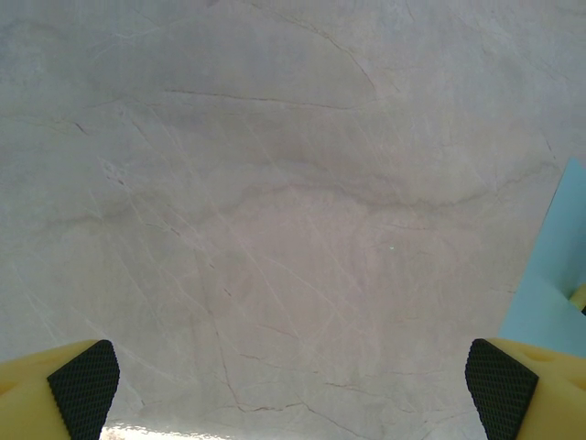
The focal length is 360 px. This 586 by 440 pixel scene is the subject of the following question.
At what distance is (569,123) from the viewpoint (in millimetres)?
280

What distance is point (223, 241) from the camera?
177 mm

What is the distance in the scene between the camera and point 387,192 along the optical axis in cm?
21.4

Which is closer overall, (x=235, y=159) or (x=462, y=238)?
(x=235, y=159)

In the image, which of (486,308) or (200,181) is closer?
(200,181)

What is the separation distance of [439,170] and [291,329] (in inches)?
5.37

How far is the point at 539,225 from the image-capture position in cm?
26.8

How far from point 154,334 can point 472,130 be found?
22.9 centimetres

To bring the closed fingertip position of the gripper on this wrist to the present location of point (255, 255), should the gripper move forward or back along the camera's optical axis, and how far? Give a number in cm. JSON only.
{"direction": "forward", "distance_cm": 9.0}

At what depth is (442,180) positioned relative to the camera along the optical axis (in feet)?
0.756

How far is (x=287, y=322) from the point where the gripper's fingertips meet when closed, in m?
0.100

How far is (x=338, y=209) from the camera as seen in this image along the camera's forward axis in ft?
0.660

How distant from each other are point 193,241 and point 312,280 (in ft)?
0.221

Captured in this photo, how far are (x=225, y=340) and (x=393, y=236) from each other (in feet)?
0.372

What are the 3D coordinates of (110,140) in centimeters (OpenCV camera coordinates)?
(-7.8, -3.5, 15.7)

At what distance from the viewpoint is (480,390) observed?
87mm

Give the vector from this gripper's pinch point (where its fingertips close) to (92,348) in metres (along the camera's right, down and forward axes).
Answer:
(-0.046, -0.005, -0.010)

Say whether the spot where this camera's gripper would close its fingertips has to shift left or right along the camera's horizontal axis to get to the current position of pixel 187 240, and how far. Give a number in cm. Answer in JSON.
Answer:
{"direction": "left", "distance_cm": 4.8}

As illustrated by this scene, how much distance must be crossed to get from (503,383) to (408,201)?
0.152 meters

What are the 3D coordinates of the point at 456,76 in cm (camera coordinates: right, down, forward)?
(11.0, -9.5, 23.4)

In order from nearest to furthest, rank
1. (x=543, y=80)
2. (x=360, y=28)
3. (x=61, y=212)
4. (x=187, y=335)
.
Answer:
1. (x=61, y=212)
2. (x=187, y=335)
3. (x=360, y=28)
4. (x=543, y=80)

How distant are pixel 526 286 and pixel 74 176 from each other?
0.298m

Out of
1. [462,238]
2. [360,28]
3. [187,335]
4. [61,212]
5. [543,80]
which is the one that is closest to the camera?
[61,212]

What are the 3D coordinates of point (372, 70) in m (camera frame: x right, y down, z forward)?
(0.049, -0.088, 0.208)

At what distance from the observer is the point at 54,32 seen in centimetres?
14.8

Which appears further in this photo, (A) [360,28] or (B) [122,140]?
(A) [360,28]

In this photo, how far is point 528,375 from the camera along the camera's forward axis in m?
0.070
